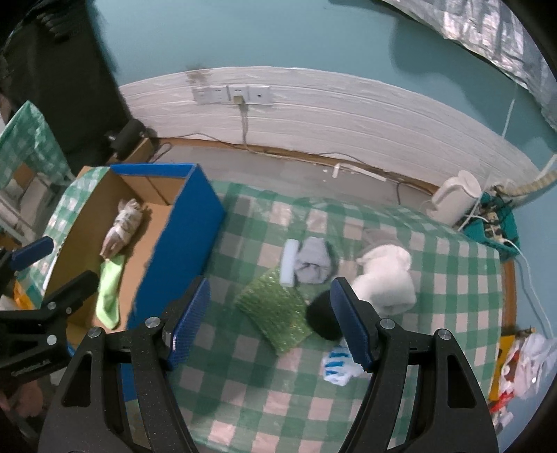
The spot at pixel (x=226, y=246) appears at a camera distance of 31.3 cm.
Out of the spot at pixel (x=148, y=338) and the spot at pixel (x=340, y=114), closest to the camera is the spot at pixel (x=148, y=338).
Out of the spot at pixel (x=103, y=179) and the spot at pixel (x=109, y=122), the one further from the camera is the spot at pixel (x=109, y=122).
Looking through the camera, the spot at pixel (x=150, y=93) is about 77.3 cm away.
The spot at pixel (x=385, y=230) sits 30.4 cm from the camera.
